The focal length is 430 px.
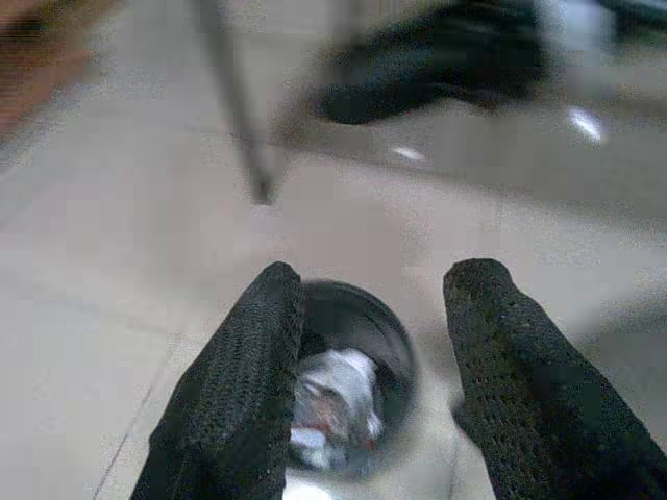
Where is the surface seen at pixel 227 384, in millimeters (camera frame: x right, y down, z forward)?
(-16, 20, 62)

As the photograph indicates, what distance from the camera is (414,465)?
0.670 meters

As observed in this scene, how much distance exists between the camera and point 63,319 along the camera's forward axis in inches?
32.54

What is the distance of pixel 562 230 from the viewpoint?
885mm

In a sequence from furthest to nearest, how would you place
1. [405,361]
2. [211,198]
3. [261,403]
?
[211,198]
[405,361]
[261,403]

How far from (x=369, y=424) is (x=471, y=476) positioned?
18.0cm

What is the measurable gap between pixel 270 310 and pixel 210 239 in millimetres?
859

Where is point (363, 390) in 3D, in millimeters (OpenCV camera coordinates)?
(40, 223, 677)

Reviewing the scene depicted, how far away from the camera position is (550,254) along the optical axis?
86.0 cm

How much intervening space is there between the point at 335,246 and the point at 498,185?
0.393 meters

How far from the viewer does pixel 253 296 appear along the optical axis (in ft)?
0.261

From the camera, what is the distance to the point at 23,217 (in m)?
0.929

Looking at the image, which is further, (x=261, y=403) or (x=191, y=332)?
(x=191, y=332)

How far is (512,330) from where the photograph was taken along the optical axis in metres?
0.072

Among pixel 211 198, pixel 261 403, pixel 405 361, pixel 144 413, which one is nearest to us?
pixel 261 403

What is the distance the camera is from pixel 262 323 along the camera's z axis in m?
0.072

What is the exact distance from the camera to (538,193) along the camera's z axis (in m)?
0.930

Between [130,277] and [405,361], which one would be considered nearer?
[405,361]

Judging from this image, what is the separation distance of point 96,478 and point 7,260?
50.5cm

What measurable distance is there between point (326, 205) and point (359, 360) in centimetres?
36.7

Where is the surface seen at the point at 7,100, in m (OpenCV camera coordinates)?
(-0.787, -0.359, 1.003)

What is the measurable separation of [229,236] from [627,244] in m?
0.826

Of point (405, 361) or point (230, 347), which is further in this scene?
point (405, 361)
